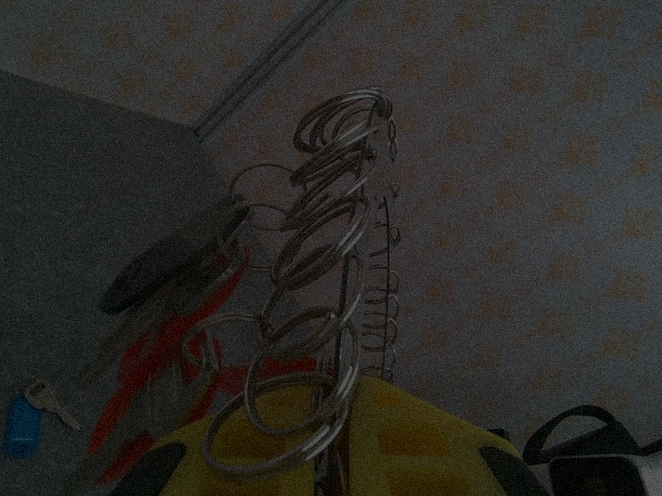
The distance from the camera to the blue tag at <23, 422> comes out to 308 mm.
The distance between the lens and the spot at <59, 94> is 567 mm.
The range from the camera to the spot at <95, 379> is 375 mm.
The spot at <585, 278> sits 646 mm from the camera.
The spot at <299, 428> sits 69 mm from the camera.
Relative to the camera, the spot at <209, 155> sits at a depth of 893 mm.
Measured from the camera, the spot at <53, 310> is 382 mm away.
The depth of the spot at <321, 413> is 72 mm.
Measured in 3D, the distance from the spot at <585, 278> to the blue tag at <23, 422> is 734 mm.
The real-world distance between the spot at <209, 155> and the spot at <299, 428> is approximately 894 mm.
